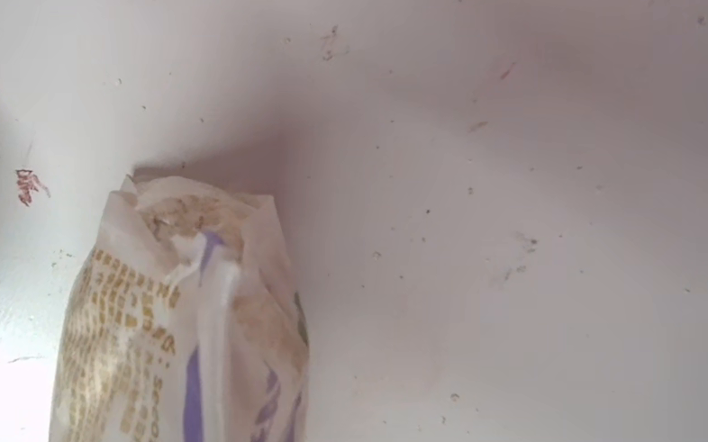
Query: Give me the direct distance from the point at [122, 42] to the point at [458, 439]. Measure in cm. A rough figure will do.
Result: 24 centimetres.
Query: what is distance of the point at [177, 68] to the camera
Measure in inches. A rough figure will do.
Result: 10 inches.
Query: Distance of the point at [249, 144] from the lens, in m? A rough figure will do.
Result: 0.28 metres.
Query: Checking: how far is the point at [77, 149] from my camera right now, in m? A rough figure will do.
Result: 0.25 metres.
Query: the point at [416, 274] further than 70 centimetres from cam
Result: No.
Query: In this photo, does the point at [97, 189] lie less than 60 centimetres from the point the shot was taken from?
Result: Yes.
